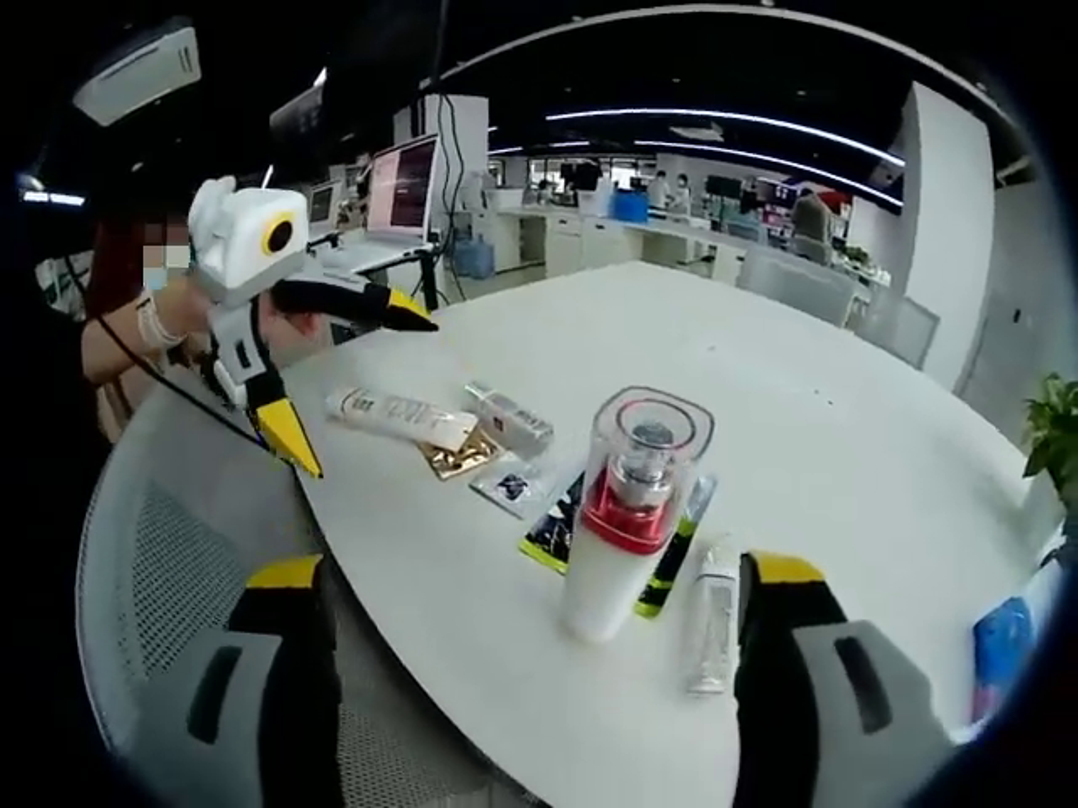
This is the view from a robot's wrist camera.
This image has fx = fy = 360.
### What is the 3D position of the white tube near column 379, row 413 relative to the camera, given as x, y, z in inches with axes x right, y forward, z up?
[-6.5, 14.0, -0.4]

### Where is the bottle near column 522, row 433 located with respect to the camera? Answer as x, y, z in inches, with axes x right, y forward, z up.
[-0.5, 13.2, -1.1]

